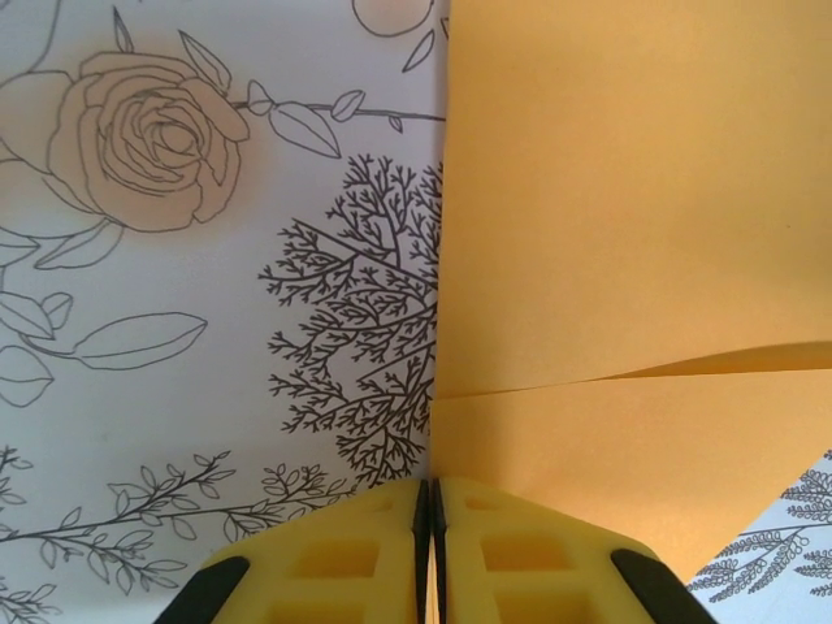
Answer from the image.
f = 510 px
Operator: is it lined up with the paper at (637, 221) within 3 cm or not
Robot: no
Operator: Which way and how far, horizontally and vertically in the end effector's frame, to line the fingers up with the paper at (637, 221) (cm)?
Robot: 3.6 to the right; 4.7 up
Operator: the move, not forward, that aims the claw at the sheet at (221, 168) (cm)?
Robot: 3.3 to the left; 5.8 up
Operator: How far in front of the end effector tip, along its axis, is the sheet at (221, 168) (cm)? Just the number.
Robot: 1.0
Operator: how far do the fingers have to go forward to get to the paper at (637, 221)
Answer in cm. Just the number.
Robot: 1.8
